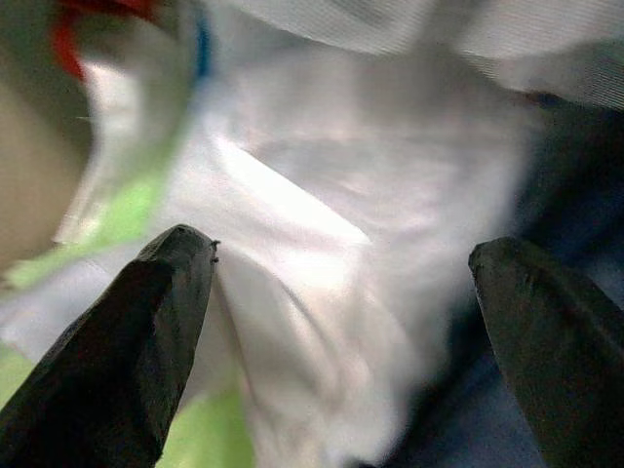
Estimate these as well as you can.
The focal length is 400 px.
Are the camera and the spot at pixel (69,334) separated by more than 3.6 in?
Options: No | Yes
No
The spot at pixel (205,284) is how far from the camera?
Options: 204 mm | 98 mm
98 mm
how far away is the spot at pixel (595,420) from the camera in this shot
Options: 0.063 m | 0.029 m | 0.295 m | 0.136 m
0.063 m
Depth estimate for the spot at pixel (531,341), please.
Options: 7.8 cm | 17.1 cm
7.8 cm
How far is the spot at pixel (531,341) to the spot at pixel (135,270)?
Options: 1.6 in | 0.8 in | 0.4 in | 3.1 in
3.1 in
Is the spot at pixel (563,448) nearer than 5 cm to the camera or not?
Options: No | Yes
No
